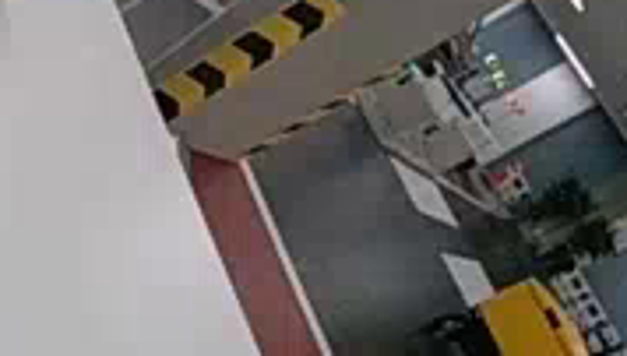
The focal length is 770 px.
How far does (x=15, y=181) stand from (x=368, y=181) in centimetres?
538.0

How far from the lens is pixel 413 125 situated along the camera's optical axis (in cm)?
735.2

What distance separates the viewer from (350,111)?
22.120ft

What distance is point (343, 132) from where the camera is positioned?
589.9 cm

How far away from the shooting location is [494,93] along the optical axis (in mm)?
13490

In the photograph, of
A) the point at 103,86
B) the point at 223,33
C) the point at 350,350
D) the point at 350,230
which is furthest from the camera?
the point at 350,230

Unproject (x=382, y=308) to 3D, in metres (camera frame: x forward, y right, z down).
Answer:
(4.332, 0.354, 0.692)

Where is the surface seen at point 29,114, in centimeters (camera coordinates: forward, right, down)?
(47.9, -18.5, -4.1)

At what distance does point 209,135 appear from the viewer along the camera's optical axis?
2.887 meters

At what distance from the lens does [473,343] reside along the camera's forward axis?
4.913 meters

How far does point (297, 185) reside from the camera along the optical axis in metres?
4.065

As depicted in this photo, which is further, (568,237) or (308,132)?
(568,237)

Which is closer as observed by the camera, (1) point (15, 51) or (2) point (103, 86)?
(1) point (15, 51)

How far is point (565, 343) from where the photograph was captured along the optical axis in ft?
15.273

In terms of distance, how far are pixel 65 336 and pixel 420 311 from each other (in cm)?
491.1

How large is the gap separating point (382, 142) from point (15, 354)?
687.1cm

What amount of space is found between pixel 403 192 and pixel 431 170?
1844mm

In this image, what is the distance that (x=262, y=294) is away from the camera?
2903 millimetres

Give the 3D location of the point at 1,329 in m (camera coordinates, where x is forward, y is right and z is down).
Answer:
(0.368, -0.152, 0.074)

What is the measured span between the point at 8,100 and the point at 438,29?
255.4 cm

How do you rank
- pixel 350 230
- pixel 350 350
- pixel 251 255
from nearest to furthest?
1. pixel 251 255
2. pixel 350 350
3. pixel 350 230

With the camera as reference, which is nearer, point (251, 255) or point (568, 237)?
point (251, 255)

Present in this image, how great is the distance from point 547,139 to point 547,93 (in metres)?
1.168
